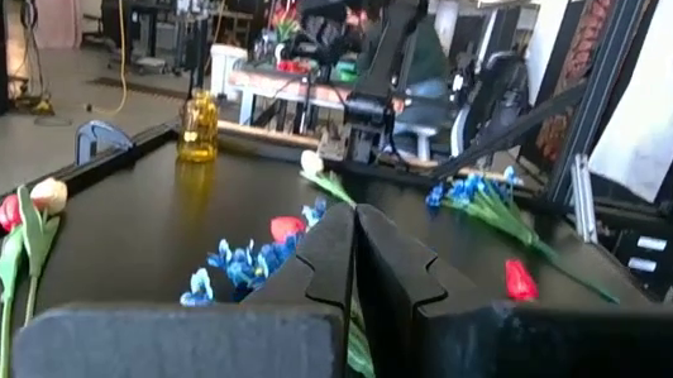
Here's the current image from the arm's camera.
- A stop to keep the stem seen at column 8, row 302 from being dragged toward the gripper should go on which side of the stem seen at column 8, row 302, left or right, in the camera's view?
= right
- If a robot misplaced the stem seen at column 8, row 302 onto the red tulip seen at column 523, row 290's location, which direction in the image fixes it, right or left?
= left
- If the gripper needs to retreat from the red tulip seen at column 523, row 290, does it go right or left from the camera's viewpoint?
= left
